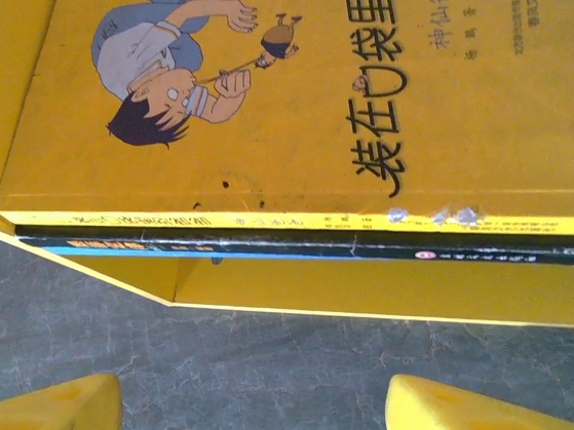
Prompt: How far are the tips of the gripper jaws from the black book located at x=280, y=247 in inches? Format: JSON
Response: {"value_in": 2.2}

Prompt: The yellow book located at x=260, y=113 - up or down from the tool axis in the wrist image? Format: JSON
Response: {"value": "up"}

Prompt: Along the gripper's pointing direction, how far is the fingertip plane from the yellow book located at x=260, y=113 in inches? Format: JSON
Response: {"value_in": 3.0}

